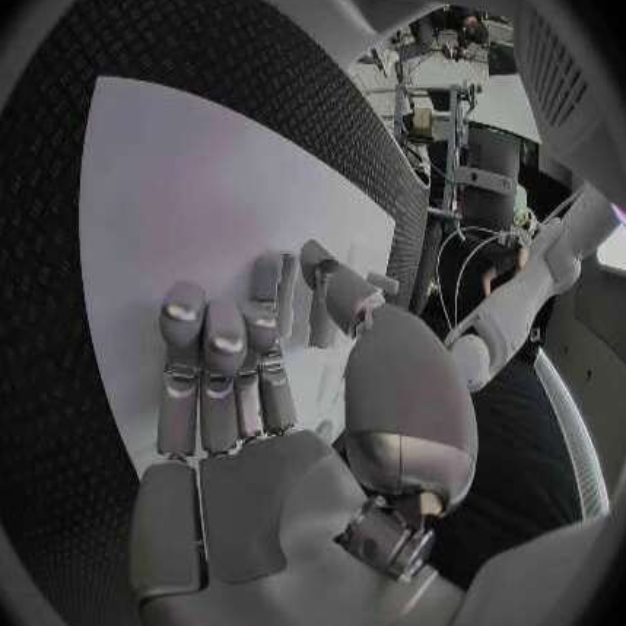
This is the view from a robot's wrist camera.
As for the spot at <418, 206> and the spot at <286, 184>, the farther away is the spot at <418, 206>.
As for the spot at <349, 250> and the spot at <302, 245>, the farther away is the spot at <349, 250>.
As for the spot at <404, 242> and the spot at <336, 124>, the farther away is the spot at <404, 242>.
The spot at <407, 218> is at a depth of 16 in.
